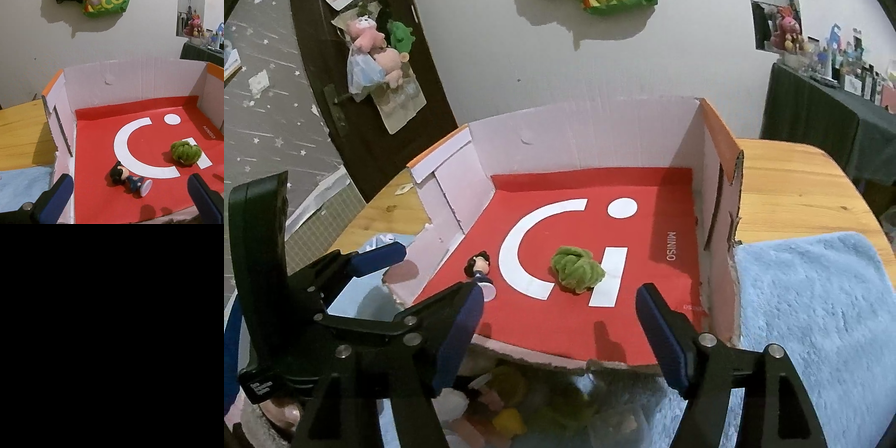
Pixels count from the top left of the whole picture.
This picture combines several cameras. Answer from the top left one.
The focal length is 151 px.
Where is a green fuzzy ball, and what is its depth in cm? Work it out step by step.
Position in the image: (185, 152)
Edge pixels: (180, 163), (189, 142)
Apparent span = sqrt((189 - 180)**2 + (163 - 142)**2) = 23 px
Actual span ~ 3.1 cm
Distance from the camera = focal length * actual span / apparent span = 151 * 3.1 / 23 = 20.4 cm
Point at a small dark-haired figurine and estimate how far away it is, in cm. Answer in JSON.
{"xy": [128, 179], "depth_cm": 16.4}
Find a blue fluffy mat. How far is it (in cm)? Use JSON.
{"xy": [14, 191], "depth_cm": 16.0}
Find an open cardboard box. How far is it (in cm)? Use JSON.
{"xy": [149, 80], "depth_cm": 26.3}
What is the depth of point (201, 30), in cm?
99.5
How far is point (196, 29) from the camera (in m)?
1.011
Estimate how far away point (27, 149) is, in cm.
23.2
